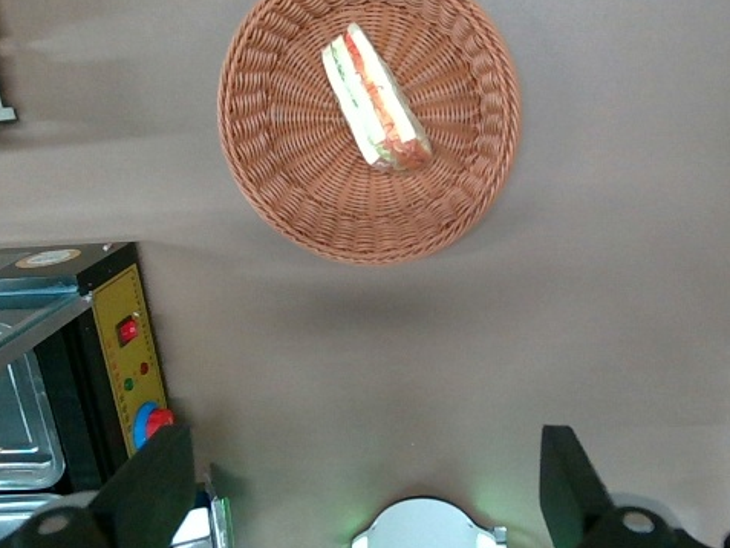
Which is more close to camera, the sandwich at (x=377, y=100) or the yellow panel at (x=126, y=363)?
The sandwich
Which is more close to camera, the round reddish-brown wicker basket at (x=276, y=163) or pixel (x=340, y=545)?
The round reddish-brown wicker basket at (x=276, y=163)
How far is pixel (x=649, y=175) from where the picture was taken?
About 601 mm
Range to pixel (x=507, y=290)?
About 664 mm
How far off is pixel (x=649, y=175) from pixel (x=409, y=91)?
About 269 mm
Checking: how far is pixel (x=660, y=365) from my camera right now?
About 671 mm
